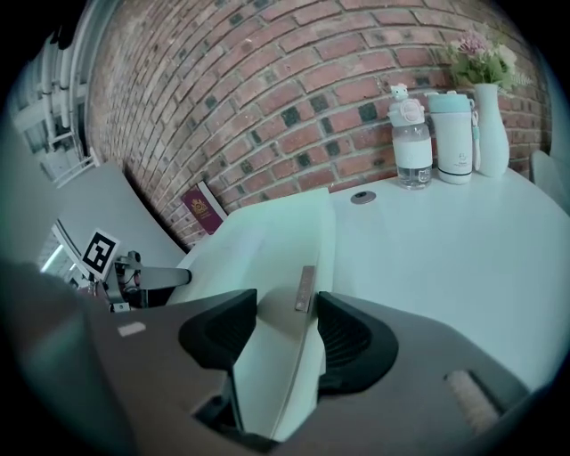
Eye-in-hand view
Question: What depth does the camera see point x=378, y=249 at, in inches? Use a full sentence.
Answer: From the lens, point x=378, y=249 is about 6.7 in away.

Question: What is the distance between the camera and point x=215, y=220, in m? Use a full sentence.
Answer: Point x=215, y=220 has a depth from the camera of 0.517 m.

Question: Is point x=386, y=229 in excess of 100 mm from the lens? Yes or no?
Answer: Yes

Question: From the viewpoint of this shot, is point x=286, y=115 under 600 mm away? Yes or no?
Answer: Yes

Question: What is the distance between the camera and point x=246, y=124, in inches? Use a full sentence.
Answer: Point x=246, y=124 lies at roughly 12.2 in from the camera.

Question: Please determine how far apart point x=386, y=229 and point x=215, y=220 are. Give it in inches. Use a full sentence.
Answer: Point x=215, y=220 lies at a distance from point x=386, y=229 of about 22.4 in.

